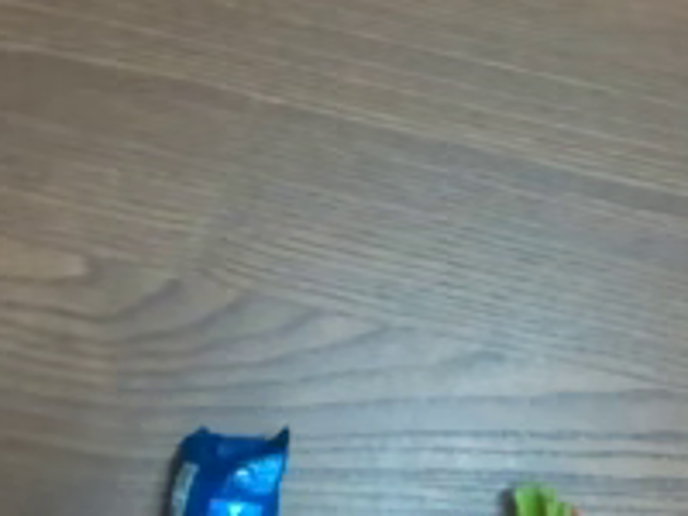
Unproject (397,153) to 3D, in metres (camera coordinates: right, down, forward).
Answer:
(0.024, -0.047, 0.519)

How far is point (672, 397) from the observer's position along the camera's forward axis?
50.8cm

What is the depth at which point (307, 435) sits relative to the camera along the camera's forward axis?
1.578 feet

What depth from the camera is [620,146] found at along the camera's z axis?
1.760ft

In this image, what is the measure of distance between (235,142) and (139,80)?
0.169 feet

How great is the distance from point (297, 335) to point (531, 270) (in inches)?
4.42

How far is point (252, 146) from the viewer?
0.511 metres

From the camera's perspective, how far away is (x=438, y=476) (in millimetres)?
484

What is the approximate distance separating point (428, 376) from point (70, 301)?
0.159m

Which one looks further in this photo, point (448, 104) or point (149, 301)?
point (448, 104)

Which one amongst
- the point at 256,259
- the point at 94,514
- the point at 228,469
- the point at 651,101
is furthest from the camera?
the point at 651,101

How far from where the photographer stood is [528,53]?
0.541m

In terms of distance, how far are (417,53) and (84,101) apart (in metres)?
0.155

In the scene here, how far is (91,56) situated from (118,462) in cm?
18.3

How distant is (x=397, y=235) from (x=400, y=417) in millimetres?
83

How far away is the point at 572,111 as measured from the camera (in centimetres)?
53.7

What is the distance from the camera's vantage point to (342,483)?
0.478 meters

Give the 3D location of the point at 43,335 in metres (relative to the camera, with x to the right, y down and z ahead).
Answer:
(-0.128, 0.034, 0.476)

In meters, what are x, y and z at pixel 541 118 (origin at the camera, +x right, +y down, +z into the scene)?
(0.093, -0.065, 0.534)

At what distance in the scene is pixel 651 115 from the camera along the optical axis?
54.3 cm

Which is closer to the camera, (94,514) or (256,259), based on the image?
(94,514)

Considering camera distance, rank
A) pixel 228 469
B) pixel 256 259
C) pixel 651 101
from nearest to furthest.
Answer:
pixel 228 469
pixel 256 259
pixel 651 101

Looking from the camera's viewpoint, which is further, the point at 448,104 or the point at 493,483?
the point at 448,104
